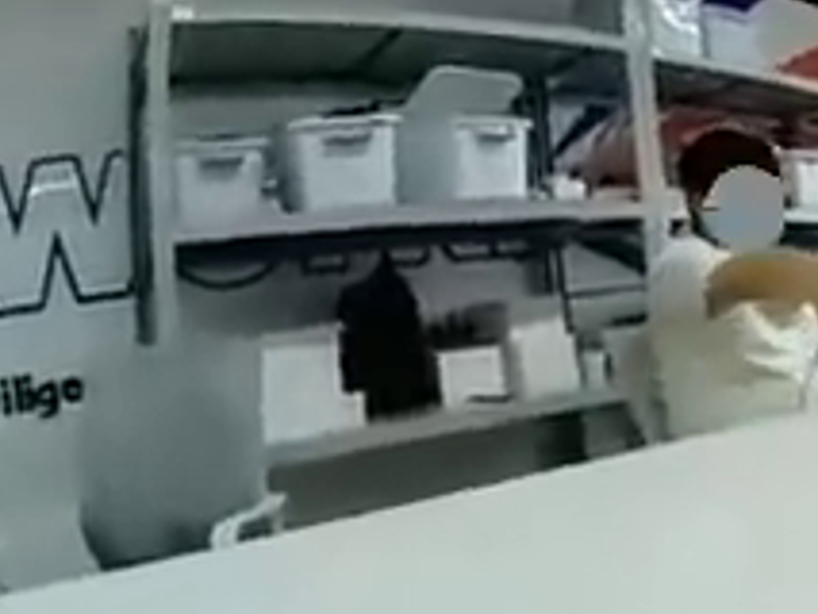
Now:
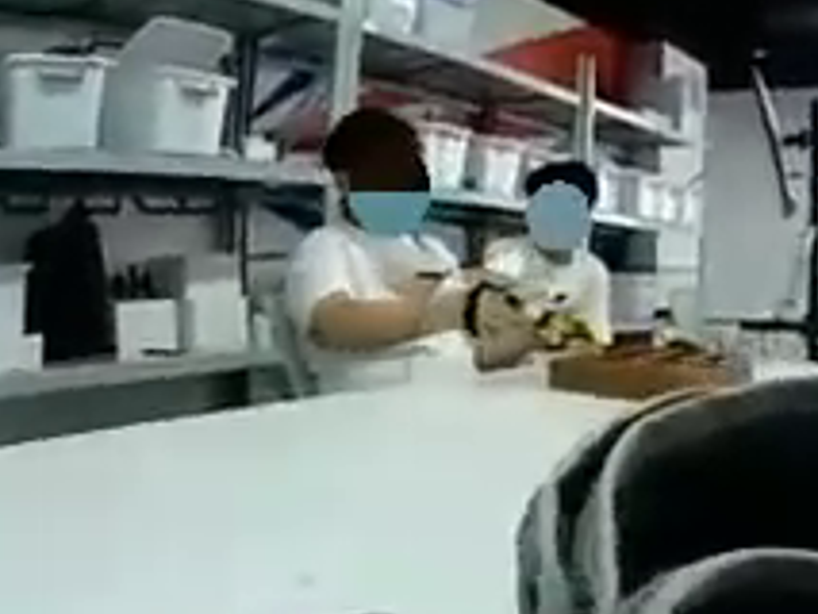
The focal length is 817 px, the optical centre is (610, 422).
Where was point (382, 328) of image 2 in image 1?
[739, 357]
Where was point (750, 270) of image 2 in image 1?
out of view
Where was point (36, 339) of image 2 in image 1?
[357, 396]
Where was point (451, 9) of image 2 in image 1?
[734, 26]
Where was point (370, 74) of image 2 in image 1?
[668, 101]
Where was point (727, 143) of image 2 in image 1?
out of view
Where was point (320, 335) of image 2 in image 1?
[669, 369]
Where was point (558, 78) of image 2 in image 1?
out of view
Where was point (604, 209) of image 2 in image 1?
out of view
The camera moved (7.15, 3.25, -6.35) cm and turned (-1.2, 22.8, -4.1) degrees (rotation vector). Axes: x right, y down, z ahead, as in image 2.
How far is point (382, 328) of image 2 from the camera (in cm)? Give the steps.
In image 1: (739, 357)
Lens distortion: small
Corrected for the turn = (739, 357) rotated by (1.2, -22.8, 4.1) degrees = (414, 336)
Shift in x = 414 - 382 = 32 px
Pixels from centre = 414 - 610 = -196 px
Depth = (focal length · move right - pixels from centre · move ahead) / shift = (817 · 7.15 - (-196) · (-6.35)) / 32 = (5841.55 - 1244.6) / 32 = 4596.95 / 32 = 143.7 cm
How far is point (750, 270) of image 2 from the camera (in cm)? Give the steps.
In image 1: out of view, so can't triangulate
Depth ≈ 535.4 cm
